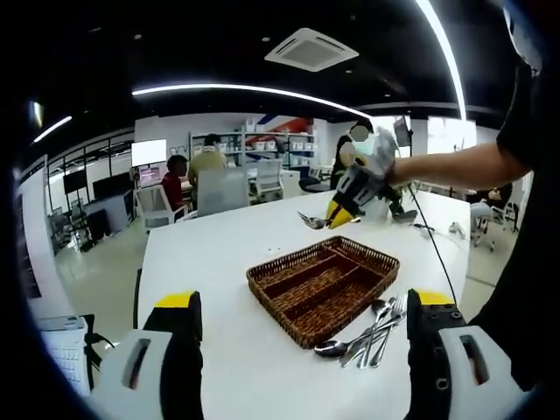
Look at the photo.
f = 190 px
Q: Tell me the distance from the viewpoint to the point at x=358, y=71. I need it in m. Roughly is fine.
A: 2.54m, roughly.
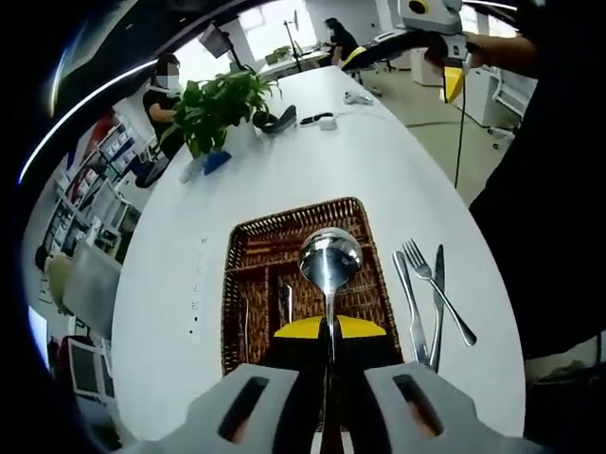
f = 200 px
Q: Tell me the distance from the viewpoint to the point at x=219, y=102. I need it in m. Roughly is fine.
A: 0.42m, roughly.
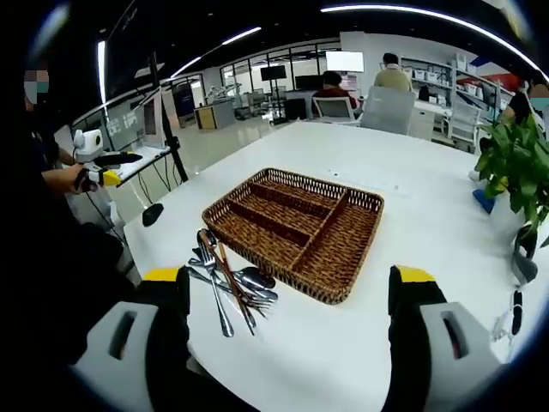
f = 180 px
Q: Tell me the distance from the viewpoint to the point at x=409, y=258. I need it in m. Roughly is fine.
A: 0.28m, roughly.
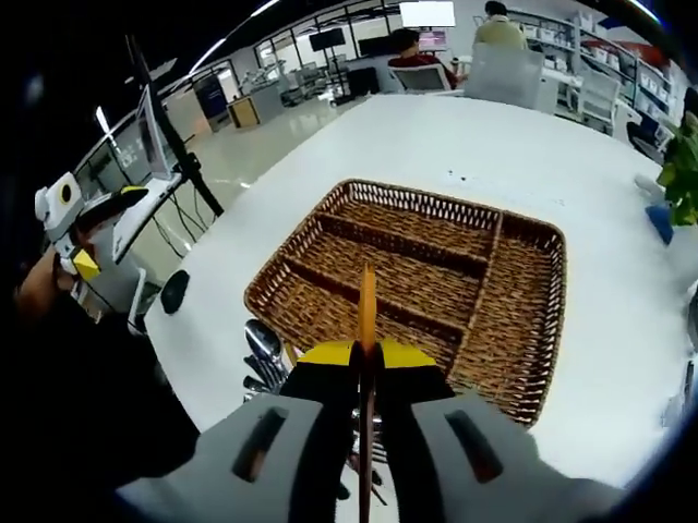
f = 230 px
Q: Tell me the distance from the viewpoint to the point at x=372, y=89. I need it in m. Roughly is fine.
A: 3.65m, roughly.
